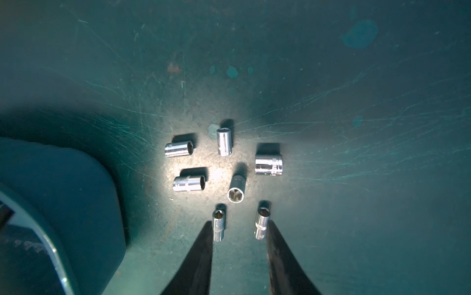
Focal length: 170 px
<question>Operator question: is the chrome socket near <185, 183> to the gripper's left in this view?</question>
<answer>Yes</answer>
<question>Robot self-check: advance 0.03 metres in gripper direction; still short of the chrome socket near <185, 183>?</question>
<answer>Yes</answer>
